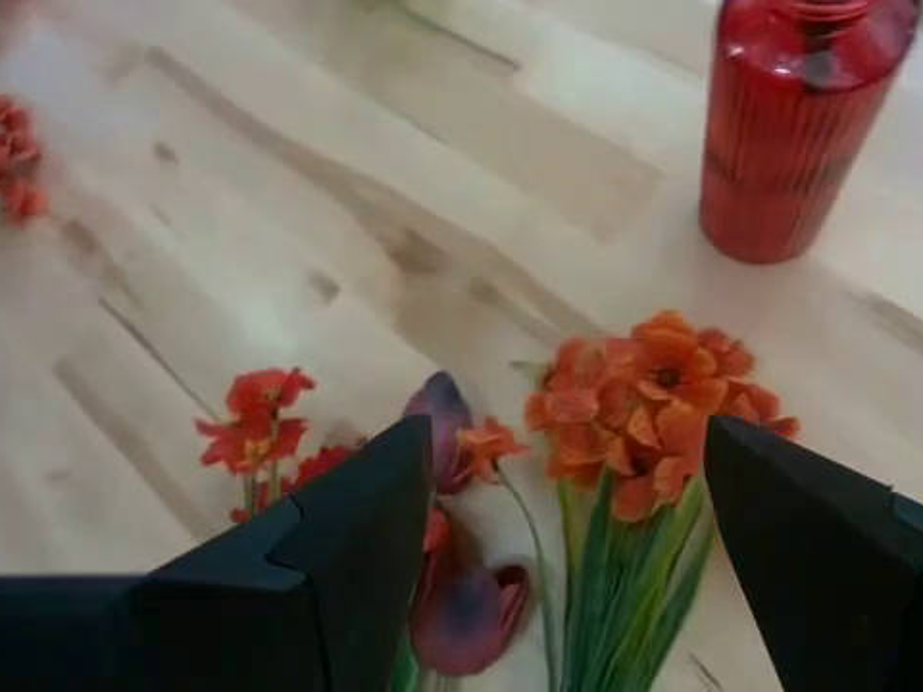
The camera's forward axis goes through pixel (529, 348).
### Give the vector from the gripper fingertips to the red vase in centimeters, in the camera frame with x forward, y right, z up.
(5.0, 6.2, 9.1)

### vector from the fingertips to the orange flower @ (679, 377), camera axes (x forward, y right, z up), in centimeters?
(9.5, 4.0, 0.6)

